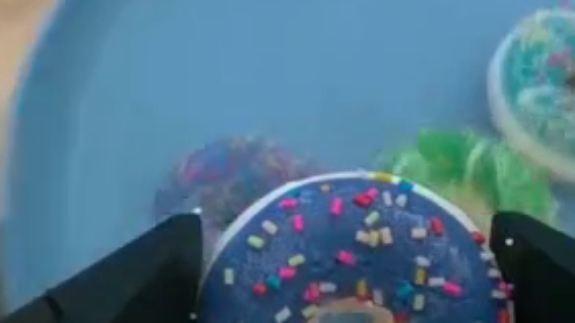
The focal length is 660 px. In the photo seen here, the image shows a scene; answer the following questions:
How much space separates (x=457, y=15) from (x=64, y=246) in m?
0.127

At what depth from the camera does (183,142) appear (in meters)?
0.191

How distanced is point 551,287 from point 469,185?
2.78 inches

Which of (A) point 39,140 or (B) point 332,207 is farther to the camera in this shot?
(A) point 39,140

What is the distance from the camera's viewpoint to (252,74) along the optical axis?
198 mm

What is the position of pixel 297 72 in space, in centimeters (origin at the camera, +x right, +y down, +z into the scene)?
(0.3, -2.7, 19.7)

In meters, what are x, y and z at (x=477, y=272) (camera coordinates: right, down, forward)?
(0.027, 0.016, 0.095)

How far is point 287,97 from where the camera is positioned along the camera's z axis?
0.194 meters

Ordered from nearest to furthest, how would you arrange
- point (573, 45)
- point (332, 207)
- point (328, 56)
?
point (332, 207), point (573, 45), point (328, 56)

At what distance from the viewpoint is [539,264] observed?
0.089m

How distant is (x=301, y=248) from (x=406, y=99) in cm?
10.2

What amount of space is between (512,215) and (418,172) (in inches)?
2.25

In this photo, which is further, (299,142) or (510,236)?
(299,142)

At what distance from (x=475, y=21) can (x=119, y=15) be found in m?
0.107

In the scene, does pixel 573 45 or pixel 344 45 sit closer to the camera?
pixel 573 45

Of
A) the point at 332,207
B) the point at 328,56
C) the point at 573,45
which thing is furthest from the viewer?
the point at 328,56

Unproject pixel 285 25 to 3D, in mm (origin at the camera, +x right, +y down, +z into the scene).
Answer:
(-1, -42, 202)

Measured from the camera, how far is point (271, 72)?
0.198 m

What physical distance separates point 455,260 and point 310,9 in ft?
0.410

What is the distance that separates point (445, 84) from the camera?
18.6 centimetres

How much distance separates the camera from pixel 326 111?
0.627 feet

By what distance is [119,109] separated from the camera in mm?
190

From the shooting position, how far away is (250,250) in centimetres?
9.6
